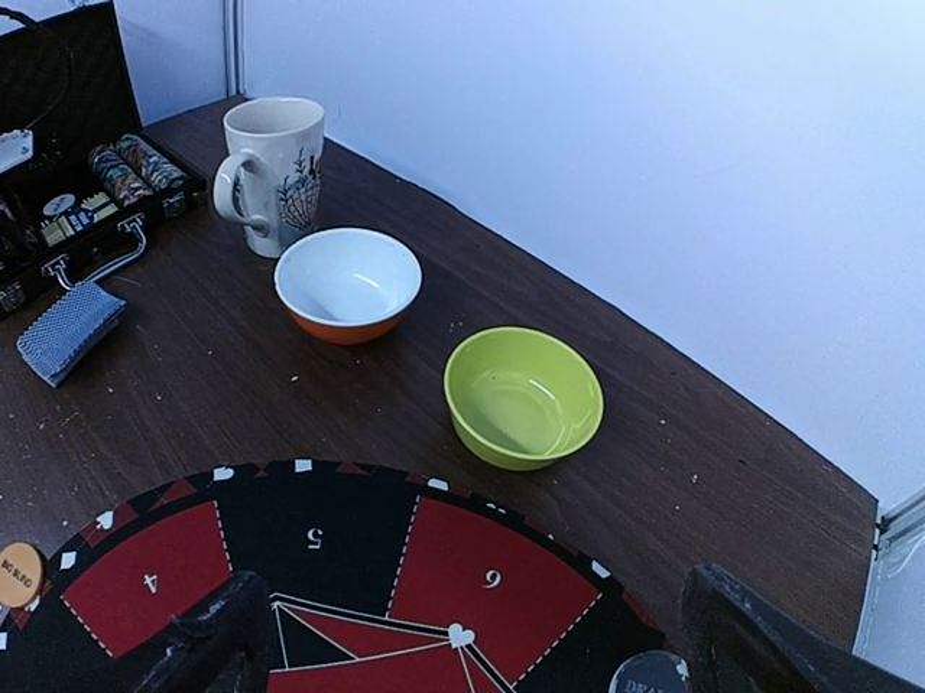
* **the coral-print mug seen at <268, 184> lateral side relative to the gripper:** left
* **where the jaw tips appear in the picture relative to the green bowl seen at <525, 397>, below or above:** below
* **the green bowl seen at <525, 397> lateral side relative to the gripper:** right
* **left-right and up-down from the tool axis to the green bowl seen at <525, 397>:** right 42 millimeters, then down 103 millimeters
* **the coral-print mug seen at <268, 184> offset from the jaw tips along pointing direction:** 346 millimeters
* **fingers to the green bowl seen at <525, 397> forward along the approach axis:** 268 millimeters
